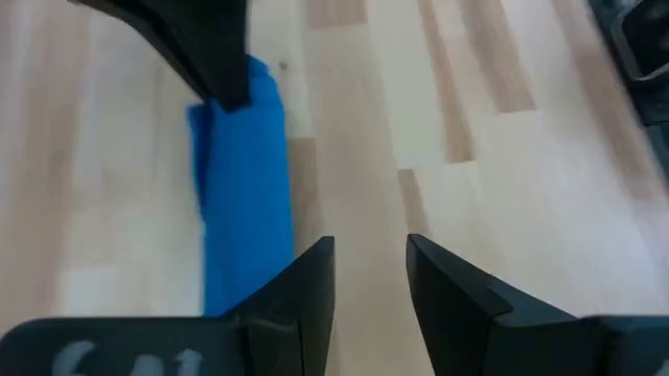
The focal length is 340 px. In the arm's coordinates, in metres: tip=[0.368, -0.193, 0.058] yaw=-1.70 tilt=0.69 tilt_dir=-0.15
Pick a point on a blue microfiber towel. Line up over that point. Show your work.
Blue microfiber towel: pixel (240, 156)
Where the gripper would land: (355, 272)
Gap right in the image ≈ -0.059 m
Gap up in the image ≈ 0.056 m
Image right, in the arm's axes = (cos(yaw), sin(yaw)) = (cos(-1.70), sin(-1.70)) = (-0.129, -0.992)
Image up, in the arm's axes = (-sin(yaw), cos(yaw)) = (0.992, -0.129)
Move = gap right × image right + gap up × image up = -0.059 × (-0.129, -0.992) + 0.056 × (0.992, -0.129) = (0.063, 0.051) m
Goal = tip + move = (0.368, -0.193) + (0.063, 0.051) = (0.431, -0.142) m
Length of the move = √(0.063² + 0.051²) = 0.081 m
Lined up before the move (within 0.02 m)? 0.081 ≥ 0.02, so no
